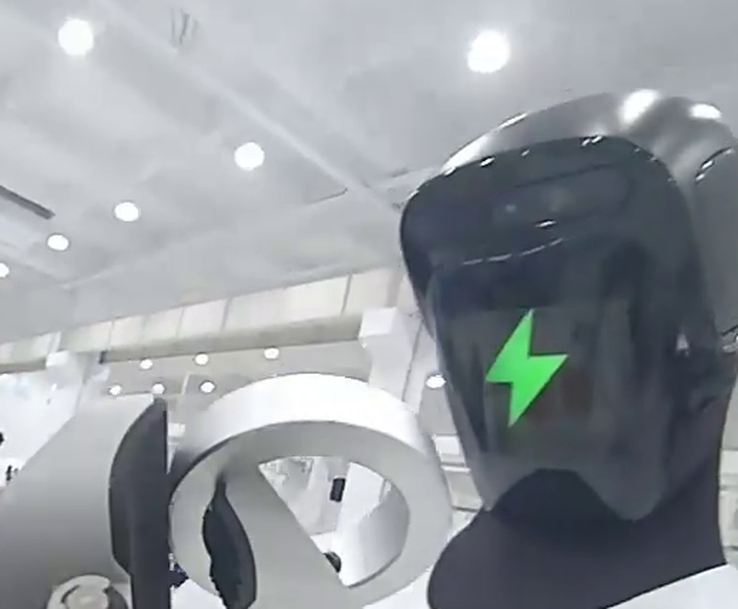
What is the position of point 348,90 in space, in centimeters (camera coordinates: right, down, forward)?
(-16.7, -141.8, 510.9)

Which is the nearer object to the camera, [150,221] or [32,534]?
[32,534]

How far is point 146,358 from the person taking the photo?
7555 millimetres

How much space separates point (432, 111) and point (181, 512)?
5252 millimetres

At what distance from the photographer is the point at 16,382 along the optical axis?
695.0 centimetres

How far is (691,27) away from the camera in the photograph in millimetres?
4448

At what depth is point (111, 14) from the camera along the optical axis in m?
4.68

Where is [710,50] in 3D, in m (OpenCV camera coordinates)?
(1.805, -1.336, 4.546)

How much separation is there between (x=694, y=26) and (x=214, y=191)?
354.0 cm

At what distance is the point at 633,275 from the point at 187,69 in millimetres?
5139

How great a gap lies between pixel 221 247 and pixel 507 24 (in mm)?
3363

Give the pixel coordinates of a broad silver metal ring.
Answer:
(314, 478)

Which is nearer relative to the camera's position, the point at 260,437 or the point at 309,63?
the point at 260,437

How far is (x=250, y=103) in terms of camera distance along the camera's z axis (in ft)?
17.24

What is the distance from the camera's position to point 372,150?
555.8cm

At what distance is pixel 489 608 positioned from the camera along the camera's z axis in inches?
14.63

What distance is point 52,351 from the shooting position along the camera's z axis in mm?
7266

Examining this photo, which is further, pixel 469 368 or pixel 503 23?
pixel 503 23
